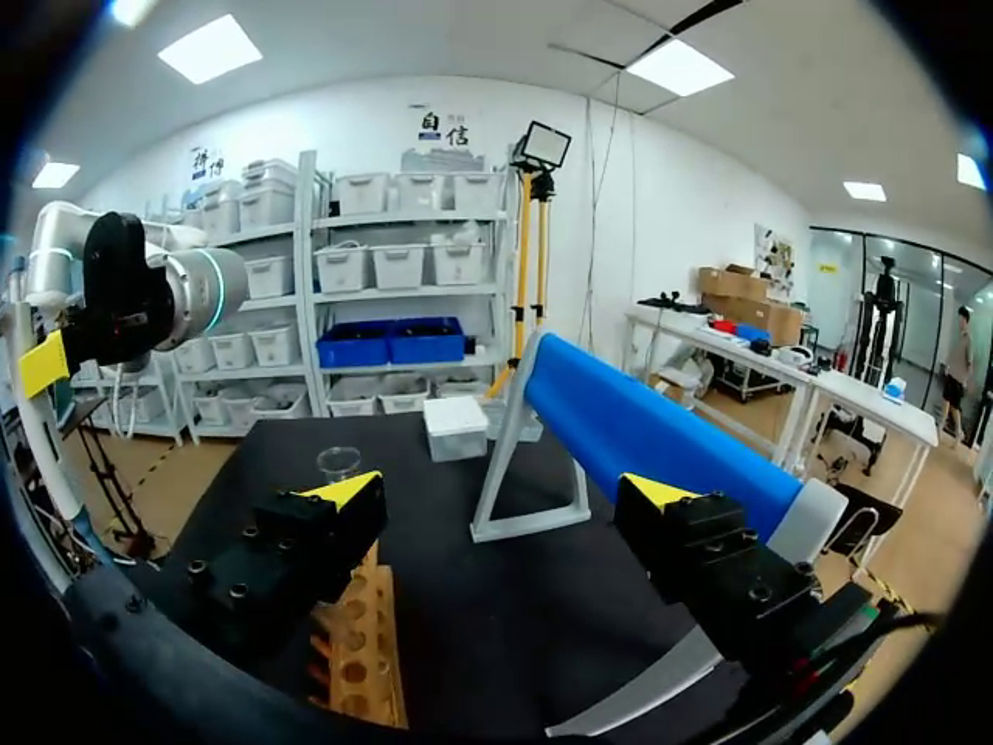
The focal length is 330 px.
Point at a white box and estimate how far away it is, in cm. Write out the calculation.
Location: (456, 422)
Endpoints: (426, 433), (487, 423)
Size in the image = sqrt((487 - 426)^2 + (433 - 423)^2) = 62 px
True size: about 10.7 cm
Distance = focal length * true size / size in the image = 330 * 10.7 / 62 = 57.0 cm
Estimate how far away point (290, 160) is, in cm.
166.6
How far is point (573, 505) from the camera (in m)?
0.419
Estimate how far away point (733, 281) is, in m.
2.515
